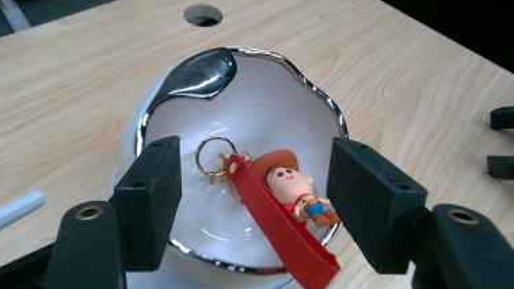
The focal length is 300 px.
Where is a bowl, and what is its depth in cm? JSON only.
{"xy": [233, 94], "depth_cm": 20.1}
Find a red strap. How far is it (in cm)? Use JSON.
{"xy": [309, 261], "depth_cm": 12.7}
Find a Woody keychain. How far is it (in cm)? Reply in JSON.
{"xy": [281, 206], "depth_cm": 15.3}
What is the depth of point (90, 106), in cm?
27.3
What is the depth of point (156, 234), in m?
0.076
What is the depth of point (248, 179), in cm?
18.0
